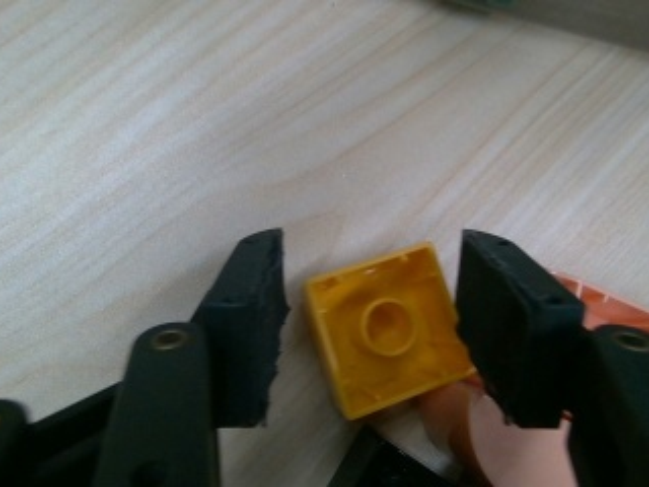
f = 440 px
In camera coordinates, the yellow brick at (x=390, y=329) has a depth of 10.1 cm.
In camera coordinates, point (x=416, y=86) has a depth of 13.7 cm.
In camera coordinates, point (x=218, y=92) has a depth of 13.0 cm.
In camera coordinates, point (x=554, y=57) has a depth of 14.5 cm.
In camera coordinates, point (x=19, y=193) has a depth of 11.8 cm.
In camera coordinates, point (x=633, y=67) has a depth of 14.8 cm.
